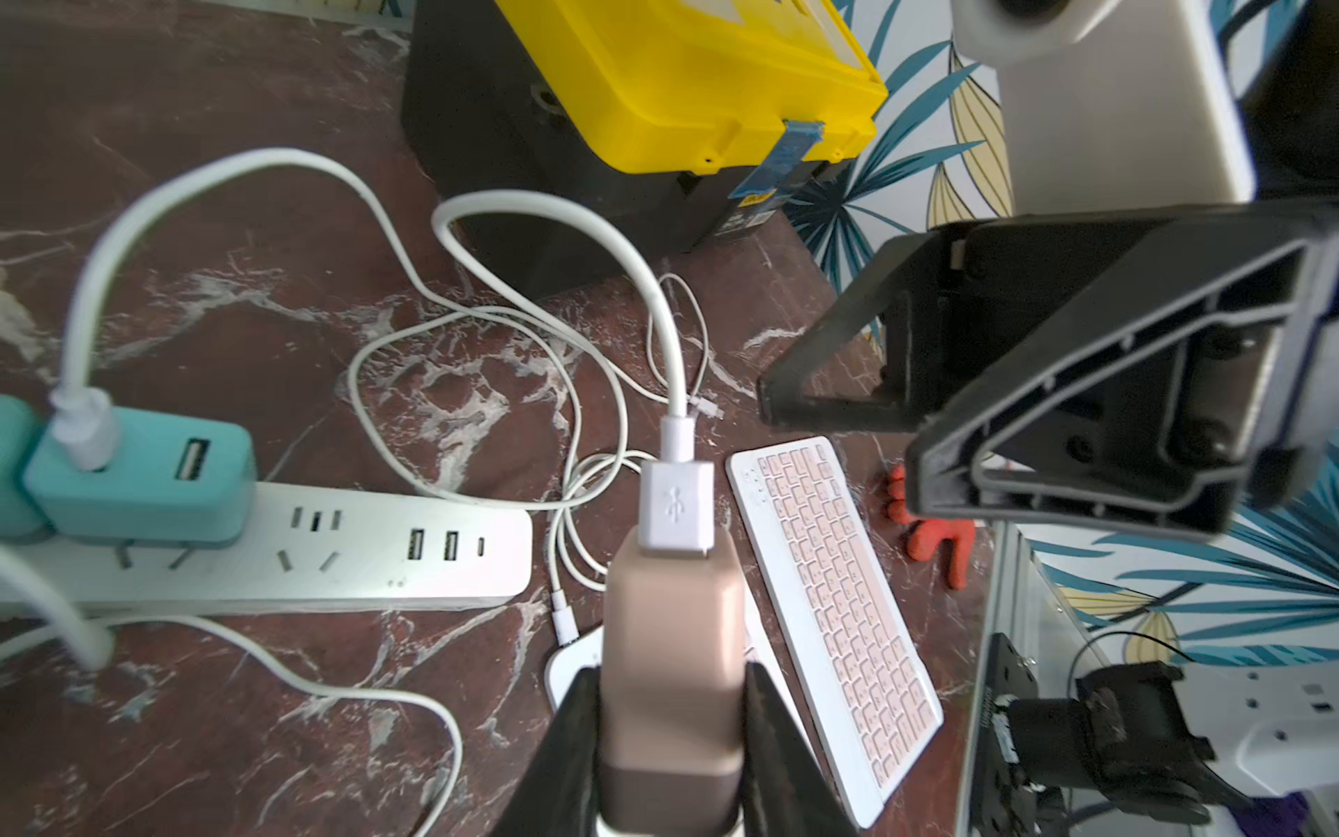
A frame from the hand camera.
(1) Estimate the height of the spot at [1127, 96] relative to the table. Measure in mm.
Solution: 263
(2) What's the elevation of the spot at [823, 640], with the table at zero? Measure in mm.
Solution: 0
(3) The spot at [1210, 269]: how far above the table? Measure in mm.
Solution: 257
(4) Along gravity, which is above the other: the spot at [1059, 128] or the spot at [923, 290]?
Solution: spot at [1059, 128]
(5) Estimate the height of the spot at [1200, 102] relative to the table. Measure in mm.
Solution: 271
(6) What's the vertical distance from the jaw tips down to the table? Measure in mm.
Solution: 162
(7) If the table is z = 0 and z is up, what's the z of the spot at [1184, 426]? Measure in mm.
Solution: 241
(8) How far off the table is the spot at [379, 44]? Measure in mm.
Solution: 0
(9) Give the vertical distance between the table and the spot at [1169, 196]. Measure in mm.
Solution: 260
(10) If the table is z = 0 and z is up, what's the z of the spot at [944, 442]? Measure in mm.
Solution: 215
